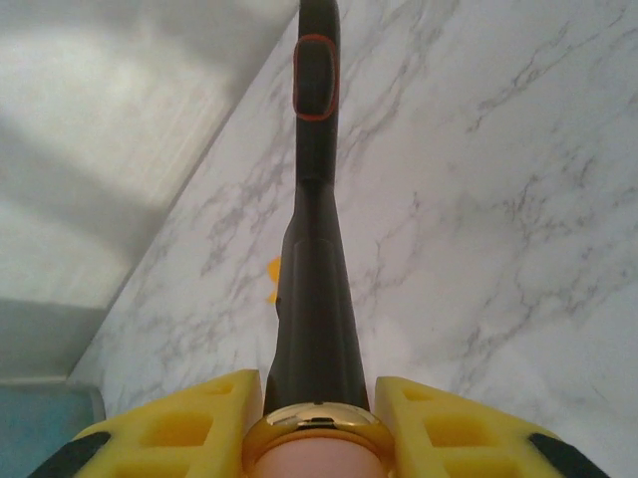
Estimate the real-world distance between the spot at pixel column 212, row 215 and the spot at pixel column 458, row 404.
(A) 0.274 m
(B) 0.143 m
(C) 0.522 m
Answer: C
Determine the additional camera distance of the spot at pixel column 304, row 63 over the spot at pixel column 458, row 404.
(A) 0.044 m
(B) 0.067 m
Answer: B
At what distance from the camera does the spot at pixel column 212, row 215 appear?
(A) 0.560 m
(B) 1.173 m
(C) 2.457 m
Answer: A
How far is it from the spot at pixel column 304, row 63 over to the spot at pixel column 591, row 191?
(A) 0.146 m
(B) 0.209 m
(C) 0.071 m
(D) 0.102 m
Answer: B
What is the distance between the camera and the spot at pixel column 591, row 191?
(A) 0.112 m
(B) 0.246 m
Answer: B
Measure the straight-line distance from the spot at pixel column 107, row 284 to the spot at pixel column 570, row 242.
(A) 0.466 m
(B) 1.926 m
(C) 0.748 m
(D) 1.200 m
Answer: C
